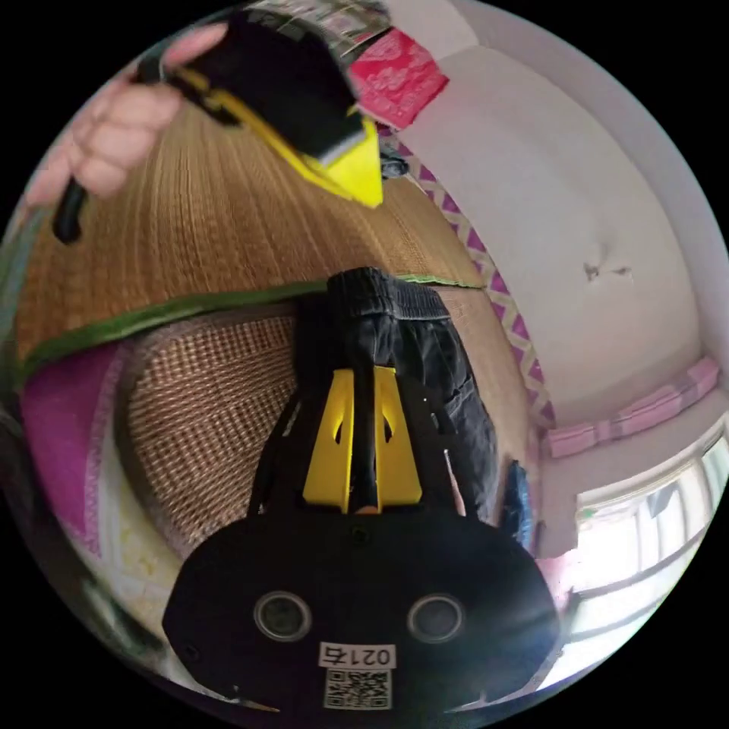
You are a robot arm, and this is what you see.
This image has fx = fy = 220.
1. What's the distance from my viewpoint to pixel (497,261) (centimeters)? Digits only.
146
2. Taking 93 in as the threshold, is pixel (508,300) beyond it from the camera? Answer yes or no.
No.
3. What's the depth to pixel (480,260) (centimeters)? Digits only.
152
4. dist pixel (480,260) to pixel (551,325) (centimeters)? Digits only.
81
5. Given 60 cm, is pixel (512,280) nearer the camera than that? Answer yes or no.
No.
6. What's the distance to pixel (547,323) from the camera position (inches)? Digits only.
55
